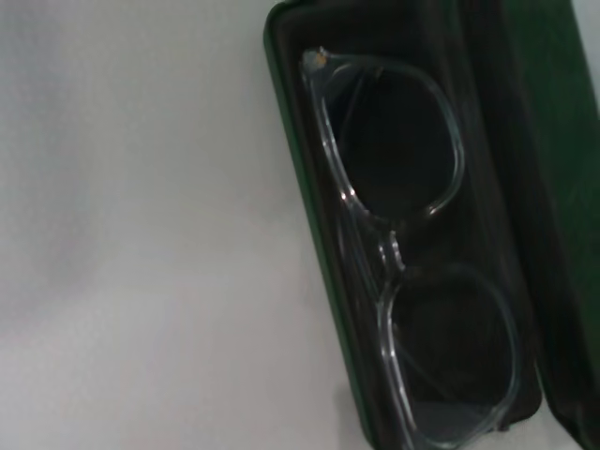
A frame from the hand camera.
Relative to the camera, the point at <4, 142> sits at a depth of 20.1 centimeters.
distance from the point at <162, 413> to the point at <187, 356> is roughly 2.2 centimeters
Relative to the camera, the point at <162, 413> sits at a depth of 20.8 centimeters.
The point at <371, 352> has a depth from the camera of 20.5 centimeters.
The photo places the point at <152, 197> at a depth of 20.9 centimeters.
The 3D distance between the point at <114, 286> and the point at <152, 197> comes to 3.5 centimeters.
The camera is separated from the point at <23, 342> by 19.9 centimeters.
